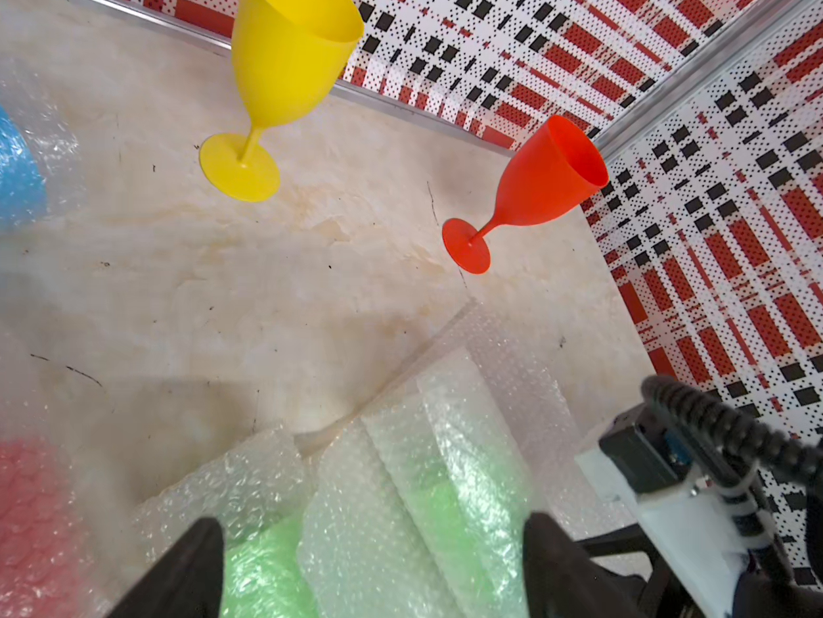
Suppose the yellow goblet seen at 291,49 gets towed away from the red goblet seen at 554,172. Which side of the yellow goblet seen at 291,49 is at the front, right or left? left
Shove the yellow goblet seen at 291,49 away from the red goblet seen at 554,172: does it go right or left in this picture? left
